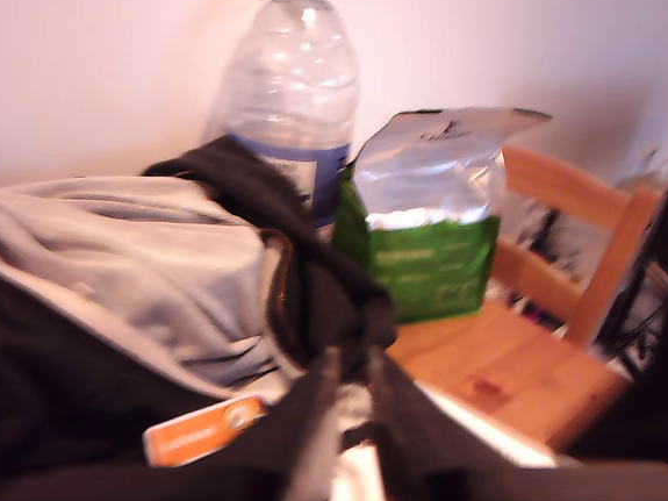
Guess how far the bag @ (37, 360) is from the lens. Tell me briefly. From the lens, the bag @ (37, 360) is about 33.8 centimeters away.
the depth at point (451, 321)? Tell me briefly. The camera sees point (451, 321) at a depth of 57.7 centimeters.
is point (239, 421) nearer to camera compared to point (523, 272) yes
How far back is point (4, 156) relative to point (453, 456), as seen by the camera? Use a full sentence. How much farther point (4, 156) is than point (453, 456) from the camera: 43.6 centimeters.
Range to point (208, 222)? Tell me briefly. The camera is separated from point (208, 222) by 49.7 centimeters.
camera to point (426, 169) distance pls
Tell me briefly. The photo places point (426, 169) at a depth of 53.7 centimeters.
